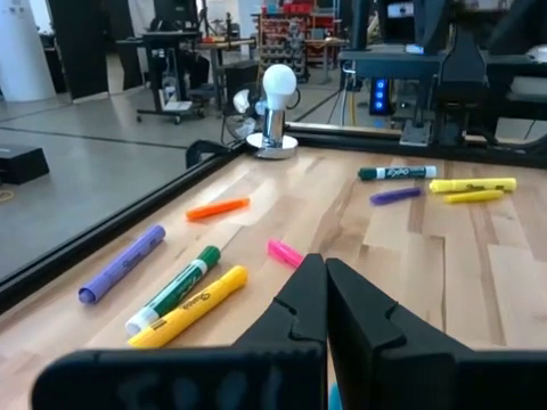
[request] Please tell me the depth of the surface at (x=394, y=339) as seen from the camera. Give it in cm.
[reply] 6.0 centimetres
[request] Please tell me the depth of the surface at (x=129, y=26) as seen from the camera. Give it in cm.
[reply] 462.5 centimetres
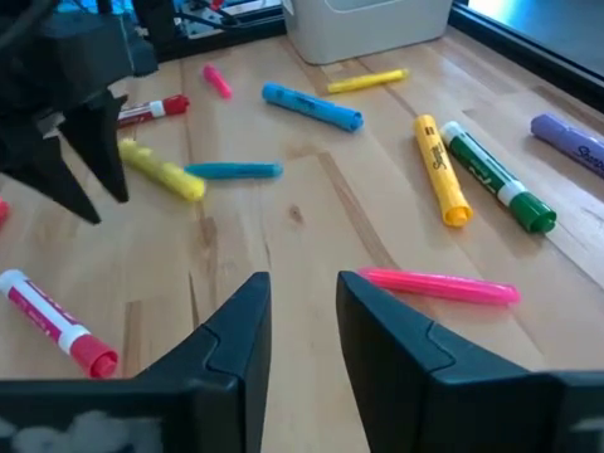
[request] Please tell me the depth of the surface at (x=466, y=214) as seen from the camera. Give it in cm.
[reply] 28.2 centimetres
[request] Please tell me the depth of the surface at (x=201, y=23) as seen from the camera. Give it in cm.
[reply] 57.1 centimetres
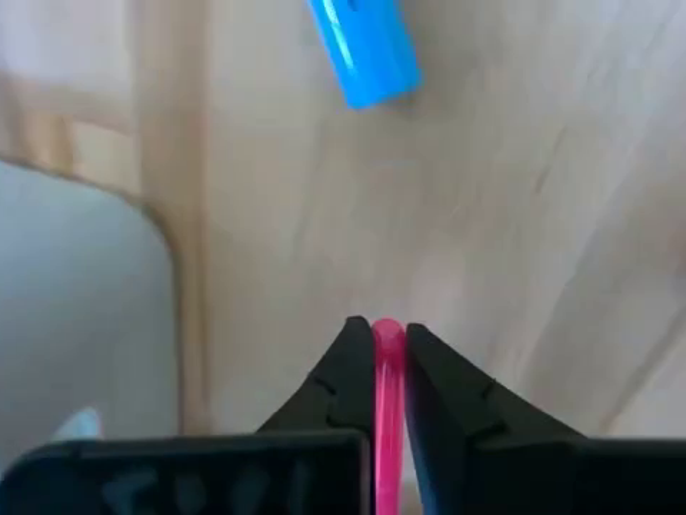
[request] Please tell me the depth of the surface at (x=175, y=233) as seen from the camera. Give it in cm.
[reply] 14.2 centimetres
[request] Please tell me the depth of the surface at (x=539, y=261) as seen from the camera. Give it in cm.
[reply] 11.5 centimetres
